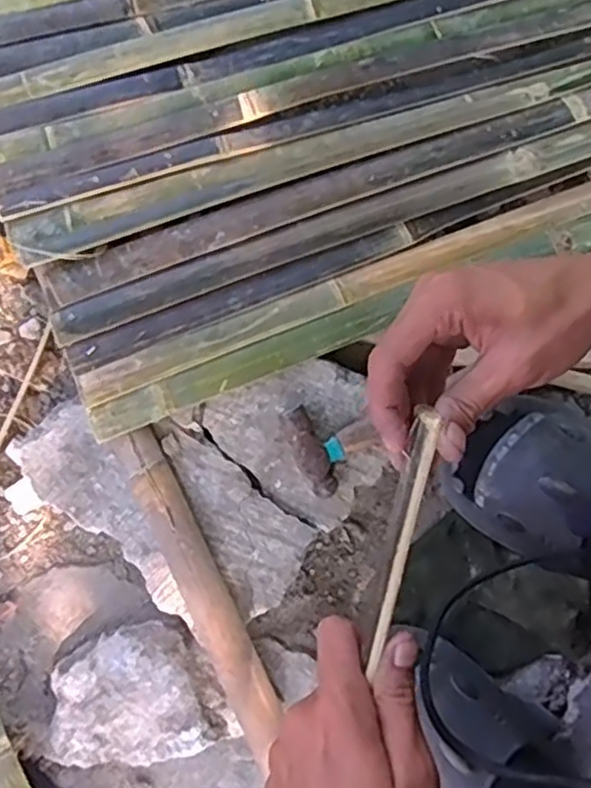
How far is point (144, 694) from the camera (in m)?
0.561
